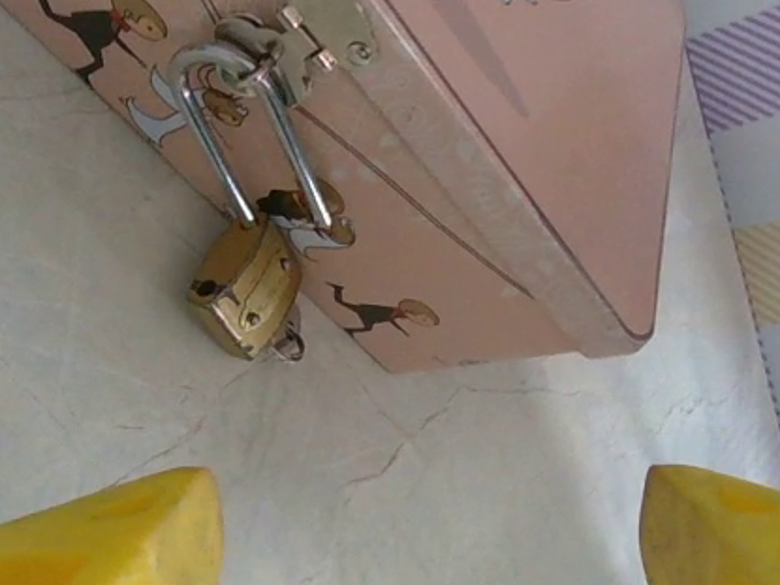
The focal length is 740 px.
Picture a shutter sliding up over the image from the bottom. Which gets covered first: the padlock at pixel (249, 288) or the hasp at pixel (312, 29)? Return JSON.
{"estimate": "the padlock"}
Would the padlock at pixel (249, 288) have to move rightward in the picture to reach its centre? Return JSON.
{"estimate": "yes"}
